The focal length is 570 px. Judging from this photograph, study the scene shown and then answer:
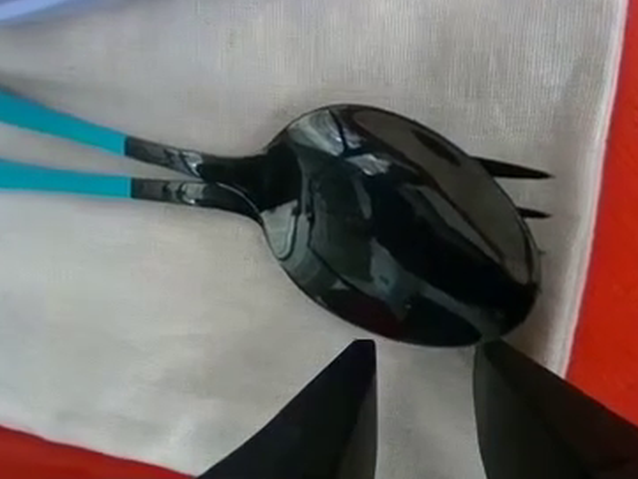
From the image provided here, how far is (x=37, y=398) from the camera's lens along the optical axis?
149 mm

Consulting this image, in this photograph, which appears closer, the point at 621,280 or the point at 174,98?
the point at 621,280

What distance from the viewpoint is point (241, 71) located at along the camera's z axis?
12.8 centimetres

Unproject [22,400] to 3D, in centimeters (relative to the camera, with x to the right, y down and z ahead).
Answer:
(-7.5, 4.1, 15.0)

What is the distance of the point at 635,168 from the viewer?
0.111 m

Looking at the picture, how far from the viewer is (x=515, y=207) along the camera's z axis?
0.108 metres

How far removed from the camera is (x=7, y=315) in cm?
15.3

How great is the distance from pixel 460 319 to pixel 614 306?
34mm

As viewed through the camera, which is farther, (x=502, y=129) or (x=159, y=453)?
(x=159, y=453)

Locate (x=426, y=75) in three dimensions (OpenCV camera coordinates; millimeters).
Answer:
(22, -33, 114)

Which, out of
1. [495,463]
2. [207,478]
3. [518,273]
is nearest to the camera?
[207,478]

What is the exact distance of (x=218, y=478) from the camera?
60mm

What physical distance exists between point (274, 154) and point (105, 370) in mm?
69

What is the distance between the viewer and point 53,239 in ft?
0.483

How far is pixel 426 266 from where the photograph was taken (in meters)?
0.108

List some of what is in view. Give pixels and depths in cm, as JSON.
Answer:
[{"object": "teal-handled spoon", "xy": [402, 246], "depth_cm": 10.9}, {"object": "white napkin", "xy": [59, 306], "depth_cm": 14.8}]

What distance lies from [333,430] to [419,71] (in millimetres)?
75

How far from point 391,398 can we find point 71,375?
3.19 inches
